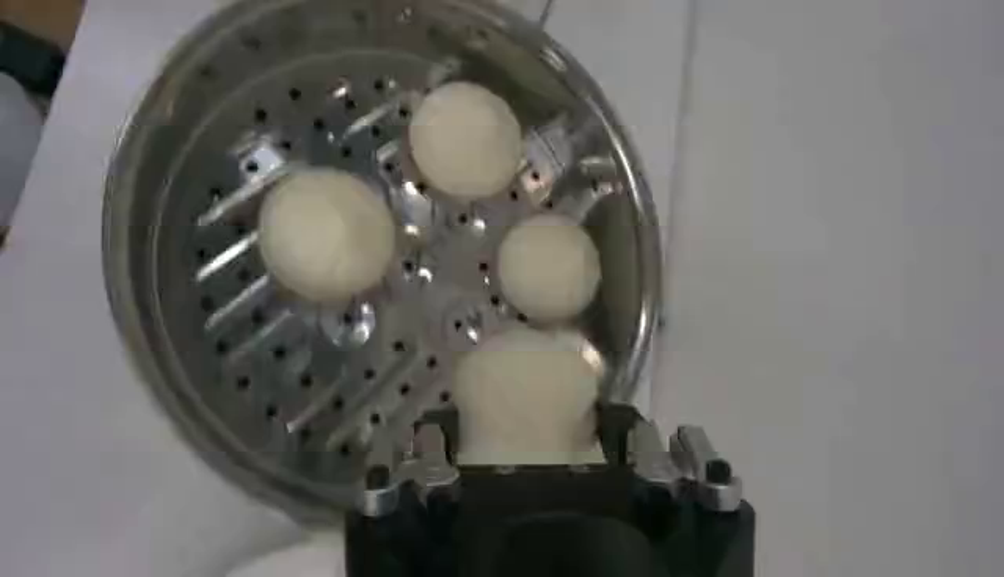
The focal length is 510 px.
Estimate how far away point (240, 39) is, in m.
0.253
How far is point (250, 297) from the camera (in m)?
0.289
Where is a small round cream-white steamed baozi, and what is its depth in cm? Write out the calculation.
Position in the image: (325, 223)
Opposite edges: (259, 235), (394, 235)
Size in pixels = 394 - 259 = 135 px
Physical size: about 7.1 cm
Depth = focal length * physical size / size in pixels = 510 * 7.1 / 135 = 26.8 cm
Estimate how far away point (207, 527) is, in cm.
39.0
